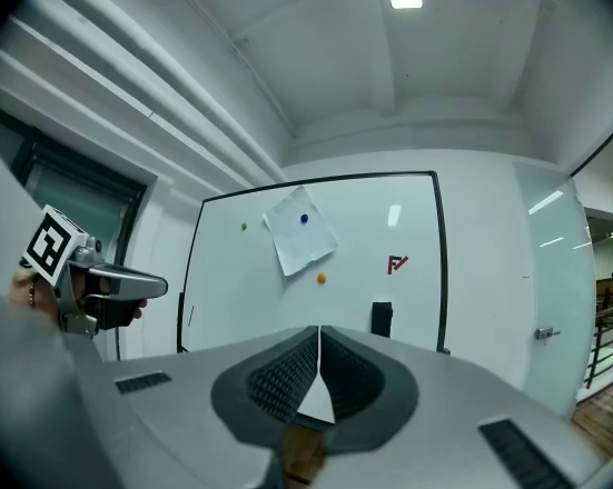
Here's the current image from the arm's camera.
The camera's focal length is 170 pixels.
[request] is the spot at pixel (x=403, y=176) further away than 0.38 m from cam
[A] Yes
[B] No
[reply] [A]
[request] I want to know how far the spot at pixel (x=225, y=265) is from the camera.
[A] 0.732 m
[B] 0.161 m
[C] 0.343 m
[reply] [A]
[request] Along the viewing direction, how far away is the spot at pixel (x=219, y=316)?
[A] 1.918 m
[B] 0.963 m
[C] 0.682 m
[D] 1.359 m
[reply] [C]
[request] Need depth of the spot at pixel (x=442, y=171) from the camera.
[A] 1.933 m
[B] 1.067 m
[reply] [B]
[request] Let me check the distance from the spot at pixel (x=403, y=176) to the spot at pixel (x=225, y=265).
[A] 0.534 m
[B] 0.351 m
[C] 0.812 m
[reply] [C]
[request] What's nearer the camera in this picture, the spot at pixel (x=203, y=128) or the spot at pixel (x=256, y=130)?
[A] the spot at pixel (x=256, y=130)
[B] the spot at pixel (x=203, y=128)
[reply] [B]
[request] Between the spot at pixel (x=219, y=316) and the spot at pixel (x=256, y=130), what's the distance?
[A] 1.650 m
[B] 0.379 m
[C] 0.182 m
[D] 0.791 m
[reply] [A]
